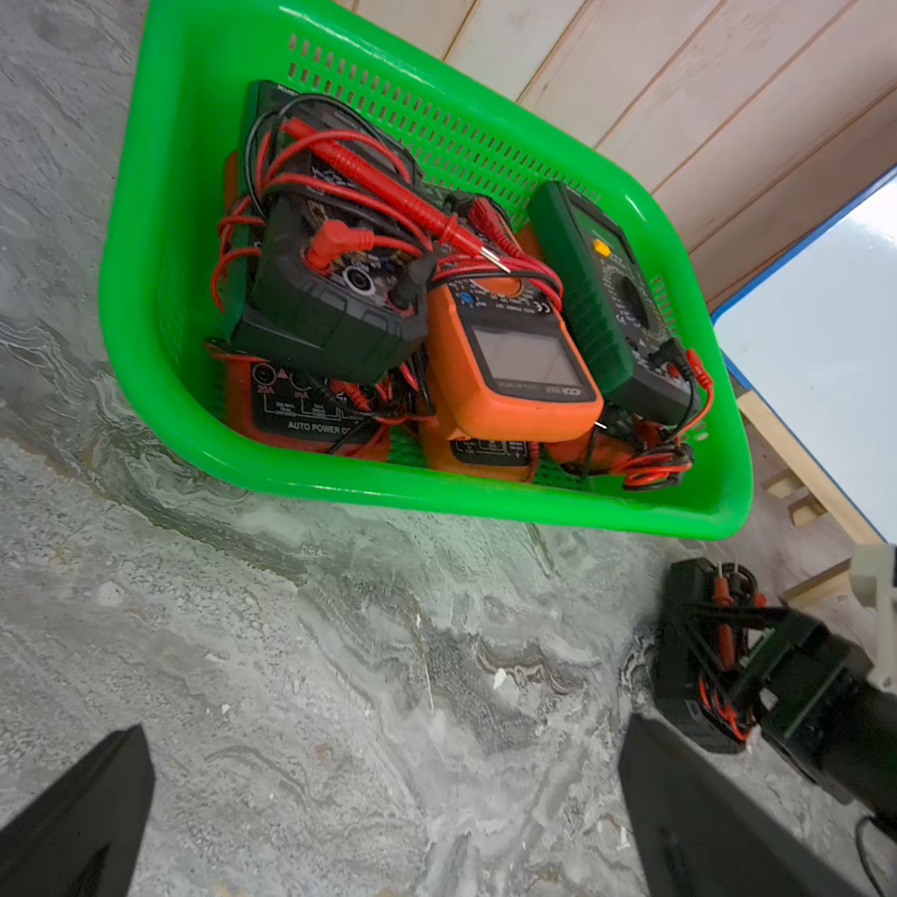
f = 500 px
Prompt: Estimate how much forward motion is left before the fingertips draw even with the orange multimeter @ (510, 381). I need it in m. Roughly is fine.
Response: 0.16 metres

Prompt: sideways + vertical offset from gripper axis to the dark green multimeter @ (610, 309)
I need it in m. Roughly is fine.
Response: right by 0.13 metres and up by 0.03 metres

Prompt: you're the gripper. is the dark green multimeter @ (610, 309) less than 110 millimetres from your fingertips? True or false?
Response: false

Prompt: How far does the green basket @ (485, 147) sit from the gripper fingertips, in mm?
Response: 339 millimetres

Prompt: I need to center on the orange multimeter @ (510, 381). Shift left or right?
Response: right

